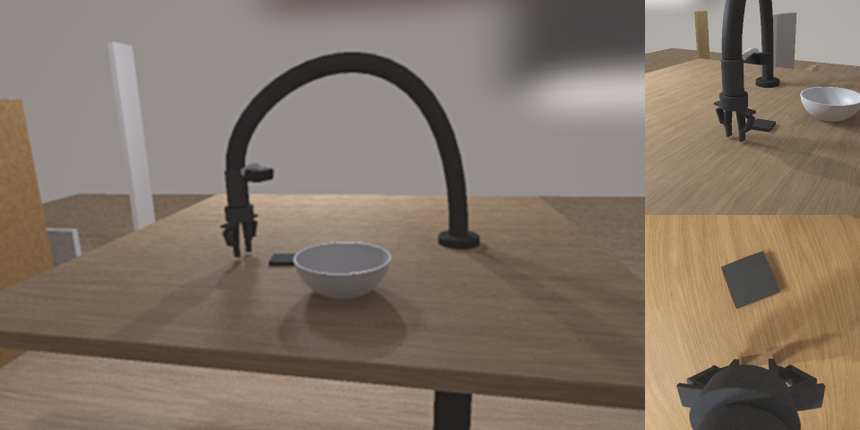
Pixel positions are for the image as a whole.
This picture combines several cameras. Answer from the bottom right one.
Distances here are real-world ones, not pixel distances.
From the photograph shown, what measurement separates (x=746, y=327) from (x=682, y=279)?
10.7 cm

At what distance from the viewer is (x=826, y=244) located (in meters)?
0.15

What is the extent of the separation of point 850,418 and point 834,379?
10.5cm

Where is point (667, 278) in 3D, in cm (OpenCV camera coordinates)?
(-11.9, -6.0, 17.0)

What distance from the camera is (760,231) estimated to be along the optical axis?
0.16m

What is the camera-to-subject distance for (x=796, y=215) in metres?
0.15

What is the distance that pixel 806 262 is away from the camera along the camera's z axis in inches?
6.23

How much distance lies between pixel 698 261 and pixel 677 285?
0.139ft

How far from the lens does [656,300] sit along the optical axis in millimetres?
173

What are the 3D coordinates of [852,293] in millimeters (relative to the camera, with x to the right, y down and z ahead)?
(133, -40, 157)

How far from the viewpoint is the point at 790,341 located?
16.7 cm

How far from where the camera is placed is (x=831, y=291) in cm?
15.9

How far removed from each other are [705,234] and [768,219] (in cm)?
8.7

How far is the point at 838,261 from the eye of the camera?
0.15 meters
